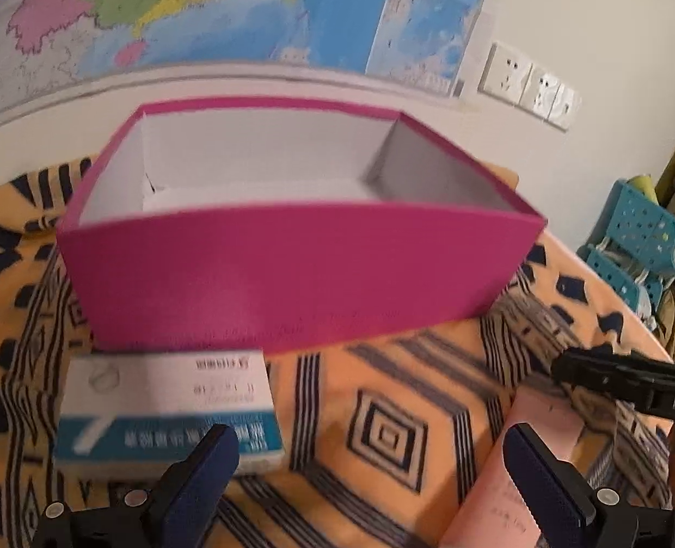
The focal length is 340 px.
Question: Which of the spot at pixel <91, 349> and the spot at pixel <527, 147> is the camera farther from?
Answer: the spot at pixel <527, 147>

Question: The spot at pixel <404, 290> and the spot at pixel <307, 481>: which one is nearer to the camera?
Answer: the spot at pixel <307, 481>

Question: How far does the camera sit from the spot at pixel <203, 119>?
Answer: 0.314 metres

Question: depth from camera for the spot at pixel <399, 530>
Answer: 0.130 metres

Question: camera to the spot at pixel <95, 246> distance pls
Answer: 0.117 metres

